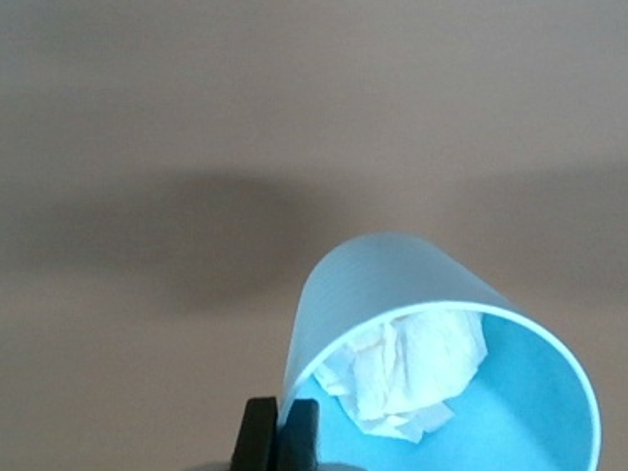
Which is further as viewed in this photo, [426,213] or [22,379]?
[22,379]

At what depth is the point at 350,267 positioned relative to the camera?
19.2 centimetres

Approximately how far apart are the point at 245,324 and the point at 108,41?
152 millimetres

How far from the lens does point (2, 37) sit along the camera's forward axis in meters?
0.272

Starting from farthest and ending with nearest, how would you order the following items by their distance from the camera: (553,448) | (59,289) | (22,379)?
(22,379) > (59,289) > (553,448)

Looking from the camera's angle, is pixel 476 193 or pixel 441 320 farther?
pixel 476 193

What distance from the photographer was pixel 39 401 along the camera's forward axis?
1.177ft

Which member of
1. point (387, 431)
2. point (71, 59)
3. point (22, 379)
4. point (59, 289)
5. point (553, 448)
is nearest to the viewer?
point (553, 448)

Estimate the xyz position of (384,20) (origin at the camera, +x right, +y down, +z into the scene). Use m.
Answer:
(0.030, -0.090, 0.267)

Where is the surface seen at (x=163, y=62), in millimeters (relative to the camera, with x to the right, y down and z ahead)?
(-65, -75, 276)

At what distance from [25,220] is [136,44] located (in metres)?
0.103

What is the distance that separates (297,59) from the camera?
27.5 centimetres

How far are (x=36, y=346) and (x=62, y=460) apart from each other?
78 mm

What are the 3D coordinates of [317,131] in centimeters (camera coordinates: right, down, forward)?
(0.2, -4.7, 28.9)

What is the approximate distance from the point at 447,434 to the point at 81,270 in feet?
0.663

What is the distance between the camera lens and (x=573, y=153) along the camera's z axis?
0.291m

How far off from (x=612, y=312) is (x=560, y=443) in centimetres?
18.3

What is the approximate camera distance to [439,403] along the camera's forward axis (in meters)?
0.204

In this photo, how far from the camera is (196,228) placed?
1.021 feet

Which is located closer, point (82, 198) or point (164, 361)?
point (82, 198)

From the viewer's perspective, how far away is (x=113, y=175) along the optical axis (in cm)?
30.0

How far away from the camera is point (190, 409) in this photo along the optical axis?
360 millimetres

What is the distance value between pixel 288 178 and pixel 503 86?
10.4cm
